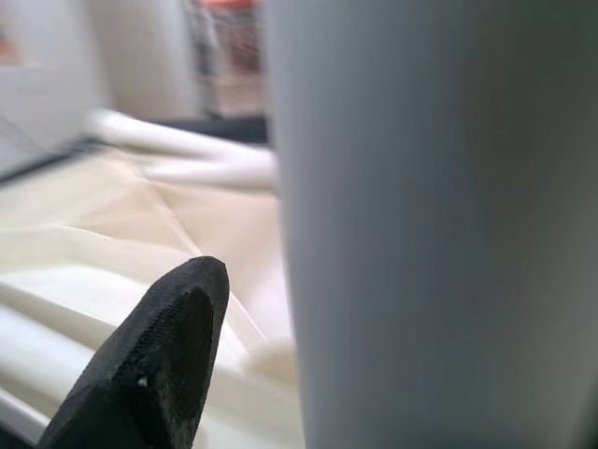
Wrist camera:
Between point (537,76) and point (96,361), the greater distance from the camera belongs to point (96,361).
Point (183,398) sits 6.5 centimeters from the camera.
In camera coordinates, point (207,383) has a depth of 7.6 centimeters.
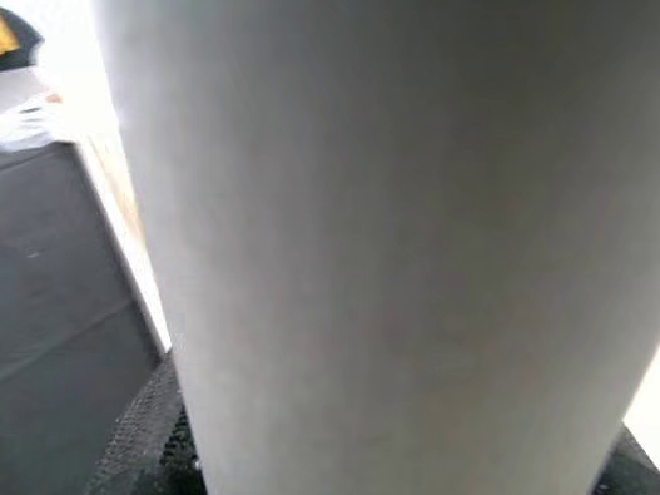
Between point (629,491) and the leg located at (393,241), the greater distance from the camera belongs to point (629,491).
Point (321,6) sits 3.7 centimeters from the camera.
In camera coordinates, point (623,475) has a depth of 6.5 centimeters.
